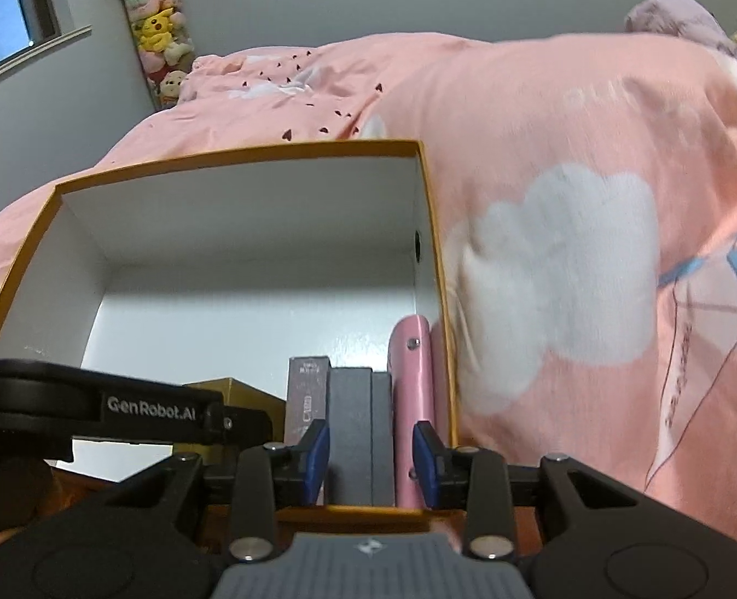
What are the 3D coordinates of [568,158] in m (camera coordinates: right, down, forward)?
(0.092, -0.068, 0.167)

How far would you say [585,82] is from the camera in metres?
0.180

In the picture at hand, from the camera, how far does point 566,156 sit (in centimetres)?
16.8

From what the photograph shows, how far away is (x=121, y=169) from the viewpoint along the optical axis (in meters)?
0.249

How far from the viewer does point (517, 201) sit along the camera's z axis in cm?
18.7

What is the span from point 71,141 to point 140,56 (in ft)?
1.883

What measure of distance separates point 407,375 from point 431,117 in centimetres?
19.1

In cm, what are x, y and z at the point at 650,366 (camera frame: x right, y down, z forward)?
(10.4, 2.3, 12.4)

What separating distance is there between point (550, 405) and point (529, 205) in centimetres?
9.4

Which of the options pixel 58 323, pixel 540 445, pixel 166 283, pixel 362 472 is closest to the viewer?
pixel 540 445

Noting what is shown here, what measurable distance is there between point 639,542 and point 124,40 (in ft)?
7.103

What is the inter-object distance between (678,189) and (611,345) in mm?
90

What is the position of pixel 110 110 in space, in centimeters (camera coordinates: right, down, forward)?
(-113.0, -85.4, 138.9)

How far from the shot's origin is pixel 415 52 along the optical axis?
21.98 inches

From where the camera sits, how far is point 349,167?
0.258m

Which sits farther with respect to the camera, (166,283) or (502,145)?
(166,283)

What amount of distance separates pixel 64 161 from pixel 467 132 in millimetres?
1620

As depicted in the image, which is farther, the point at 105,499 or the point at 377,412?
the point at 377,412

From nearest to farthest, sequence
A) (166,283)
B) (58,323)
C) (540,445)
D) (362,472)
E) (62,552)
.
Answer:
1. (62,552)
2. (540,445)
3. (362,472)
4. (58,323)
5. (166,283)

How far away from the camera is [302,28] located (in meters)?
1.530

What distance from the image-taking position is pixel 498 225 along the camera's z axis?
7.58 inches

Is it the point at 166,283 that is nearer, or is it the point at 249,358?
the point at 249,358

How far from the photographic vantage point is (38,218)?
0.233 meters
